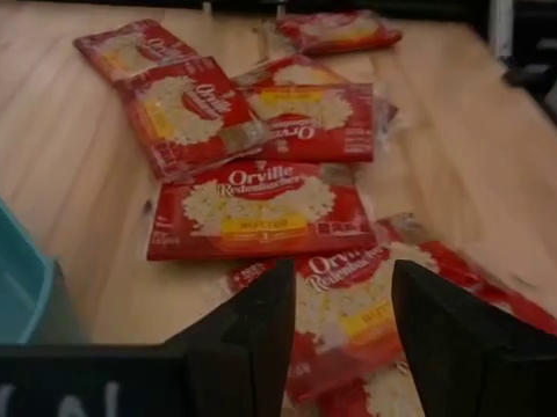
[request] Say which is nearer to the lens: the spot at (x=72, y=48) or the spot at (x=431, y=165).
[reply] The nearer one is the spot at (x=431, y=165).
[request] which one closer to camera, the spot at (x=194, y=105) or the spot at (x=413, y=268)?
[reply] Going with the spot at (x=413, y=268).
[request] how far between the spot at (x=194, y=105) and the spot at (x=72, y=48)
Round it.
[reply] Around 22 centimetres, point to point.
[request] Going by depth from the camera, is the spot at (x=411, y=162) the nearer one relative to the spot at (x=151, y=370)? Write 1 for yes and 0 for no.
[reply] 0
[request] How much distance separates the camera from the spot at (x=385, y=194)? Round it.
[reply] It's 33 centimetres away.
